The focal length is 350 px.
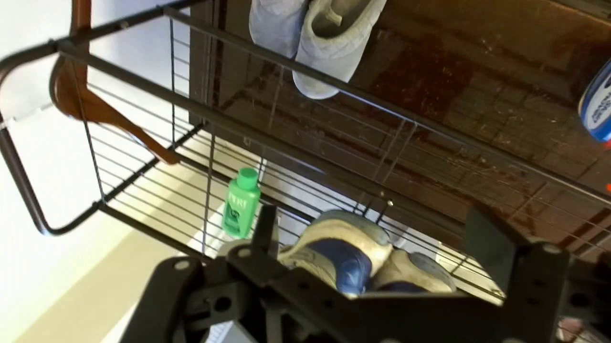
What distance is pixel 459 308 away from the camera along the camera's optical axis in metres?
0.091

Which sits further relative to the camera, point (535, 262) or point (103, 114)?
point (103, 114)

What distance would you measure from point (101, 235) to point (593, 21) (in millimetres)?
1318

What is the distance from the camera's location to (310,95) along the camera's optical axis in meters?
0.607

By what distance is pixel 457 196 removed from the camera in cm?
70.3

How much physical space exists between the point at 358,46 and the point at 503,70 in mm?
223

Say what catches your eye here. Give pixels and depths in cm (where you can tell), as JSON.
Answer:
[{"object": "green bottle", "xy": [241, 202], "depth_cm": 40.1}, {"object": "brown hanger", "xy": [108, 110]}]

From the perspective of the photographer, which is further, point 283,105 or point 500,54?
point 283,105

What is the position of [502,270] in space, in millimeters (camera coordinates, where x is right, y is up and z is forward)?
(73, -36, 131)

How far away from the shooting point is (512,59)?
1.711ft

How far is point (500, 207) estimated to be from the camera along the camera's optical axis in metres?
0.681

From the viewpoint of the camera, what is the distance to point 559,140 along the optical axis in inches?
22.20

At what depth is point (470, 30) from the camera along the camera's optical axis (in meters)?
0.518

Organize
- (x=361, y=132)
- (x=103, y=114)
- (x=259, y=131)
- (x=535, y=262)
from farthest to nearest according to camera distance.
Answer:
(x=361, y=132) > (x=103, y=114) > (x=259, y=131) > (x=535, y=262)

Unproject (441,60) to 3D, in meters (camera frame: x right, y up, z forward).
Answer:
(0.212, 0.181, 0.557)

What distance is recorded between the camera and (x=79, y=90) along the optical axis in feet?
1.401

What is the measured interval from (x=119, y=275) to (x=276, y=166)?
2.545 feet

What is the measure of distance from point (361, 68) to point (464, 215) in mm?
373
